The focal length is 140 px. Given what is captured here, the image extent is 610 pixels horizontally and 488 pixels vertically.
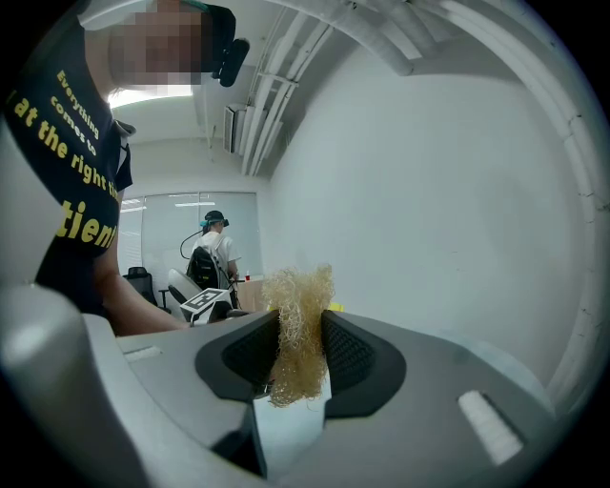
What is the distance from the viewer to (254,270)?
8.959ft

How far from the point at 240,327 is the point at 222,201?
299.8 centimetres

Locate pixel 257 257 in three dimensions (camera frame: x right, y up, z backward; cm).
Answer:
(-92.5, -35.8, -279.1)

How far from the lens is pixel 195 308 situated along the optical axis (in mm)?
167

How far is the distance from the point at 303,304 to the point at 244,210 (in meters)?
2.96

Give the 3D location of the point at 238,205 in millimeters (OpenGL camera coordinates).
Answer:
(-1299, 690, -2678)

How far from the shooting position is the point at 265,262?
2.80m

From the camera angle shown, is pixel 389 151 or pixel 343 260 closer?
pixel 389 151

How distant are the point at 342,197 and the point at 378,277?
0.63 m

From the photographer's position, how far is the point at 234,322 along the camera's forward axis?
0.08 meters

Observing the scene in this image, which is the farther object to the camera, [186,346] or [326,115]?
[326,115]

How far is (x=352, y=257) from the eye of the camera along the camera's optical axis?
3.351 feet

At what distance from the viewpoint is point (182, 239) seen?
2.14 meters

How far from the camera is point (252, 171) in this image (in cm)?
265.1

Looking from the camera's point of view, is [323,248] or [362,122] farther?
[323,248]

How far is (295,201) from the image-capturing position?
1.79 m

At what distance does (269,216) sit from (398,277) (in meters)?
2.59

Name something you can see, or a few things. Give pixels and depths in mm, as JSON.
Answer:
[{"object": "scrubber", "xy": [298, 329], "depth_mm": 99}]
